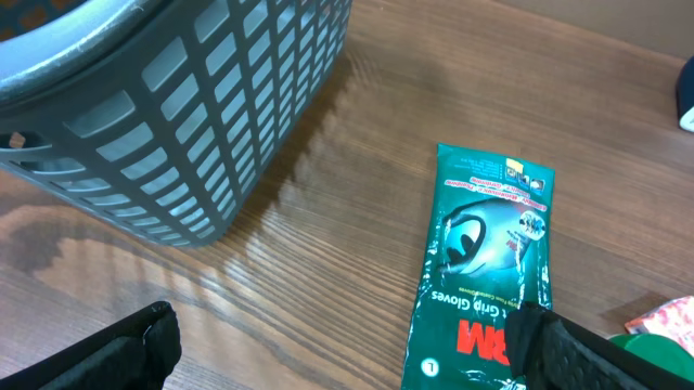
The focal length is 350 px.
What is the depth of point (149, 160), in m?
0.185
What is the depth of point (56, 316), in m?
0.327
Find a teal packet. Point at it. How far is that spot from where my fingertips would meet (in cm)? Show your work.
Where the fingertips would meet: at (344, 320), depth ≈ 9.5 cm
Teal packet: at (485, 270), depth ≈ 35.5 cm
Forward = object depth - fingertip depth = 35.5 - 9.5 = 26.0 cm
Right of the fingertips ≈ 14.0 cm
Down from the fingertips ≈ 4.2 cm
Straight-line distance = √(forward² + right² + down²) = √(26.0² + 14.0² + 4.2²) = 29.8 cm
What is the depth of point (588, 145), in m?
0.458
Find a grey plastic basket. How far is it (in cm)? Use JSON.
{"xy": [148, 122], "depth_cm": 16.7}
